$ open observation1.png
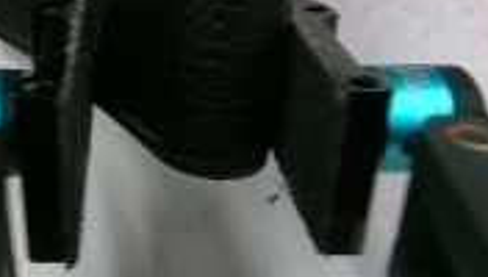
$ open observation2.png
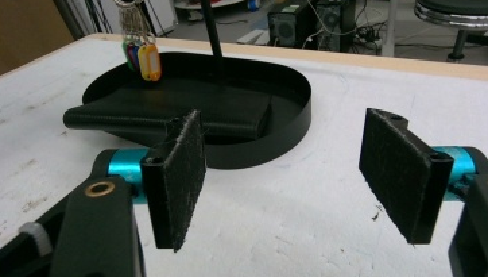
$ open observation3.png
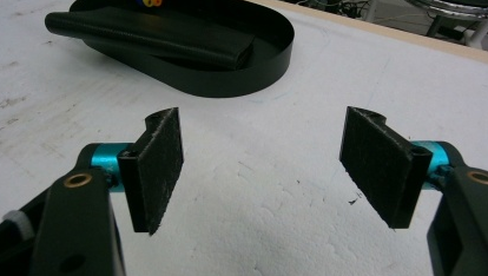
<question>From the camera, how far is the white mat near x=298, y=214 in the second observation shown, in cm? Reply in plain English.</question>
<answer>The depth of the white mat near x=298, y=214 in the second observation shown is 21.5 centimeters.</answer>
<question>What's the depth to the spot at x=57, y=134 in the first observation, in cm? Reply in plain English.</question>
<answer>Measured from the camera, the spot at x=57, y=134 in the first observation is 7.4 centimeters away.</answer>
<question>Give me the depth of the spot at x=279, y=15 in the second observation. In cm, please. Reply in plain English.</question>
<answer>Measured from the camera, the spot at x=279, y=15 in the second observation is 159.1 centimeters away.</answer>
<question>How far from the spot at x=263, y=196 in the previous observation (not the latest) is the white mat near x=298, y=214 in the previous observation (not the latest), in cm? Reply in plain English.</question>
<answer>The distance separating the white mat near x=298, y=214 in the previous observation (not the latest) and the spot at x=263, y=196 in the previous observation (not the latest) is roughly 3.3 centimeters.</answer>
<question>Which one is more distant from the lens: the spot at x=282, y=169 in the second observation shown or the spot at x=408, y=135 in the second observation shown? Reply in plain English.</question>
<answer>Measured from the camera, the farther of the spot at x=282, y=169 in the second observation shown and the spot at x=408, y=135 in the second observation shown is the spot at x=282, y=169 in the second observation shown.</answer>
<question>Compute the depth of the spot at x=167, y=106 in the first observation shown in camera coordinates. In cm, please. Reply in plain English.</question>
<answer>The camera's distance to the spot at x=167, y=106 in the first observation shown comes out to 9.7 centimeters.</answer>
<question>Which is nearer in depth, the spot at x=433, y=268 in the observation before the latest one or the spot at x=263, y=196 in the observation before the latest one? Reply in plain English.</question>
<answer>For the spot at x=433, y=268 in the observation before the latest one versus the spot at x=263, y=196 in the observation before the latest one, closer to the camera is the spot at x=433, y=268 in the observation before the latest one.</answer>
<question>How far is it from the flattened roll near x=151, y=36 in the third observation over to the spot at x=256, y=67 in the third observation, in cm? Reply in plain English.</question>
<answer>The straight-line distance between the flattened roll near x=151, y=36 in the third observation and the spot at x=256, y=67 in the third observation is 9.8 centimeters.</answer>
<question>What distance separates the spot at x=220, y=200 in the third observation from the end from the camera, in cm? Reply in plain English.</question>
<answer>The depth of the spot at x=220, y=200 in the third observation from the end is 12.5 centimeters.</answer>
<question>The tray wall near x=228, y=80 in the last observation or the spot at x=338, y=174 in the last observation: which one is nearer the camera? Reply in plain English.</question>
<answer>From the camera's viewpoint, the closer of the tray wall near x=228, y=80 in the last observation and the spot at x=338, y=174 in the last observation is the spot at x=338, y=174 in the last observation.</answer>
